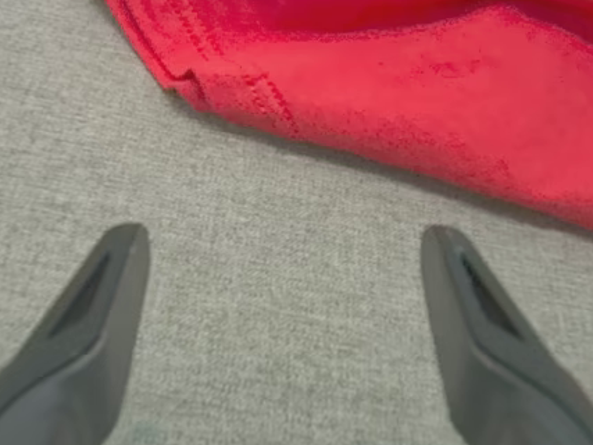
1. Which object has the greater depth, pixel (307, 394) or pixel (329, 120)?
Pixel (329, 120).
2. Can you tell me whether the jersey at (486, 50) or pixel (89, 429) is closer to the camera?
Pixel (89, 429).
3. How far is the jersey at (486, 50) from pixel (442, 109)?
About 0.024m.
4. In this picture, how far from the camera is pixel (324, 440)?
About 0.144m.
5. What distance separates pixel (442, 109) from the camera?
About 0.187m.
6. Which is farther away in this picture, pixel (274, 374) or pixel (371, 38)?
Pixel (371, 38).
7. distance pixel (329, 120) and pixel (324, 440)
About 0.084m.
